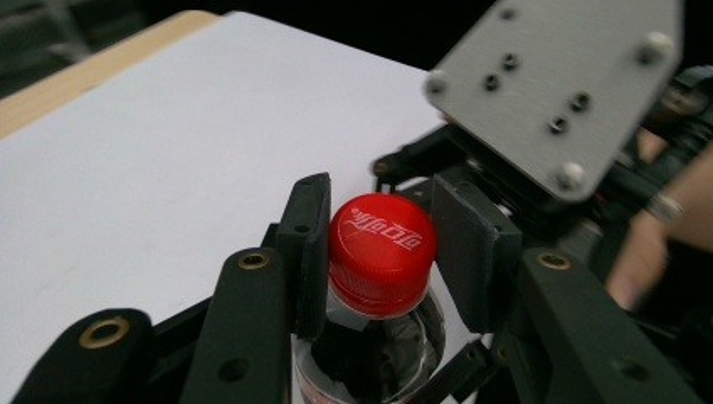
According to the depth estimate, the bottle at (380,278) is 104 mm from the camera.
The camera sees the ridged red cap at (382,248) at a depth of 109 mm.
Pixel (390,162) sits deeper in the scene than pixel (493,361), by 31 mm.
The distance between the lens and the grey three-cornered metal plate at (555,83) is 101 mm.
